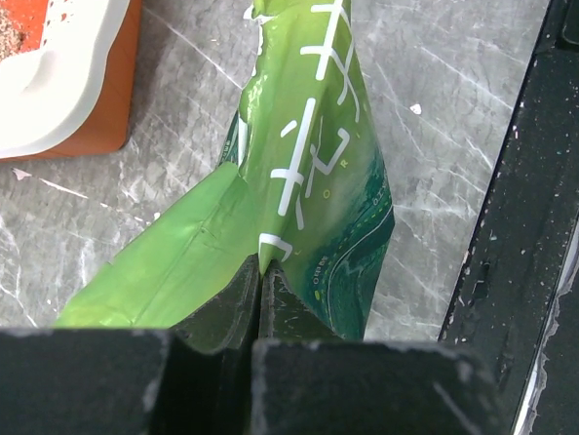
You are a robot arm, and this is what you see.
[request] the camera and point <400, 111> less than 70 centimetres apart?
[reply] Yes.
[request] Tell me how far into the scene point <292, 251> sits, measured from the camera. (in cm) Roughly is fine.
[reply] It's roughly 14 centimetres from the lens.
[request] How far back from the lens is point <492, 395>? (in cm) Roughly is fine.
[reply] It's about 3 centimetres away.
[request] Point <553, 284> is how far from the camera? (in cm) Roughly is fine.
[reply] Estimated at 28 centimetres.
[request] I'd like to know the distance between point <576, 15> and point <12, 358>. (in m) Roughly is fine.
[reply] approx 0.42 metres
